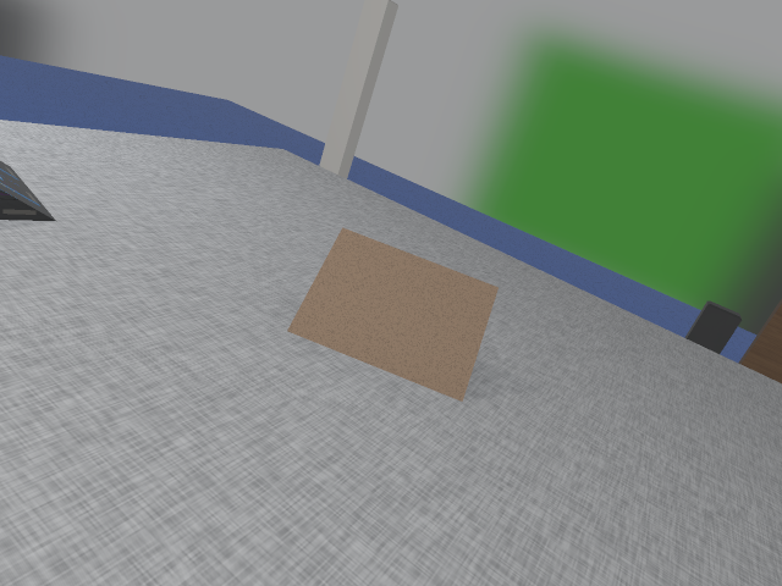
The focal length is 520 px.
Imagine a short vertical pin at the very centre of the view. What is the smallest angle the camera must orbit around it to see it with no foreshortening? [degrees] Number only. 21
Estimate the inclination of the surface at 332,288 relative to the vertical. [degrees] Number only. 50
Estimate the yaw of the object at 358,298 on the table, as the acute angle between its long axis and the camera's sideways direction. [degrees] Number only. 12
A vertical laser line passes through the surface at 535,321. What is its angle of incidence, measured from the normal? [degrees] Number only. 0
